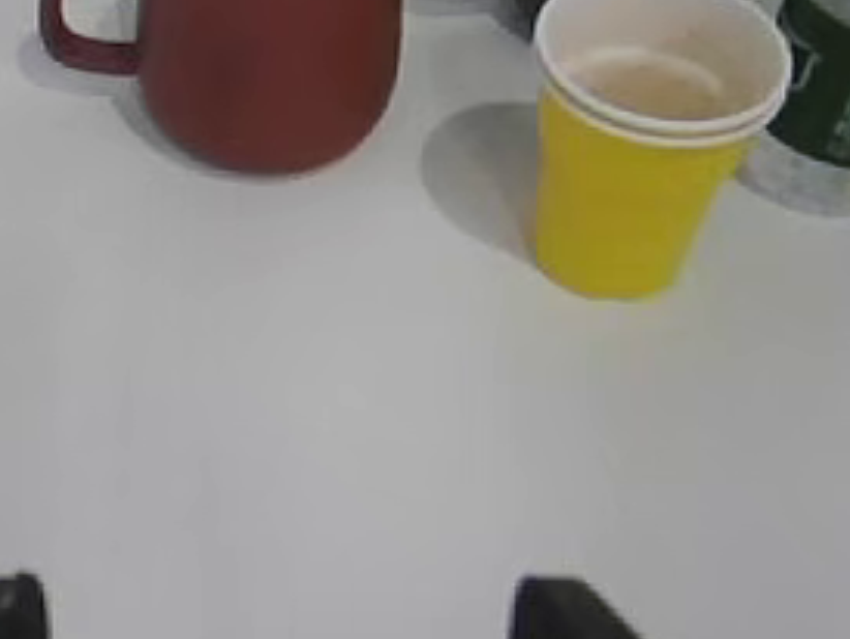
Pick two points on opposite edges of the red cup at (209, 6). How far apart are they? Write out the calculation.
True size ≈ 12.2 cm
Edge pixels: (41, 6), (401, 6)
Size in the image = 401 − 41 = 360 px
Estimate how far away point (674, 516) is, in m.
0.418
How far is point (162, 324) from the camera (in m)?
0.462
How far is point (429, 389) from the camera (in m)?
0.447
